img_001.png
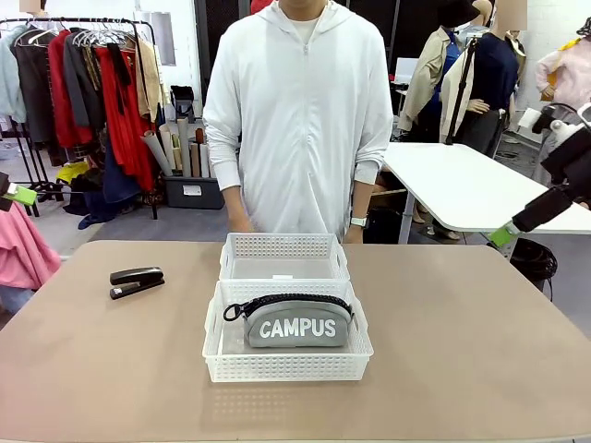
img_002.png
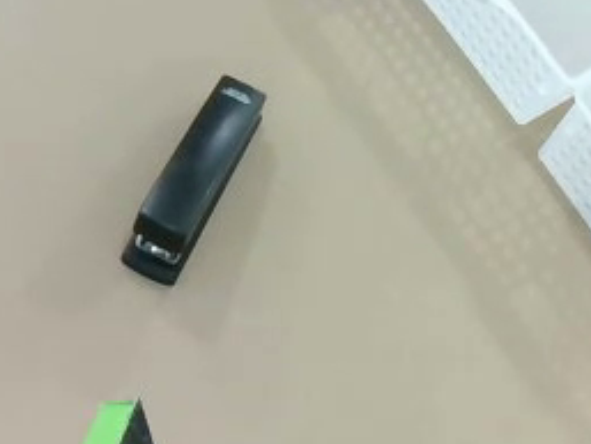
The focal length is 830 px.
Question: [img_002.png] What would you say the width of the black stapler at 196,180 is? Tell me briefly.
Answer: The black stapler at 196,180: about 1.3 inches.

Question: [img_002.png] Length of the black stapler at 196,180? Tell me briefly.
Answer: That's around 4.7 inches.

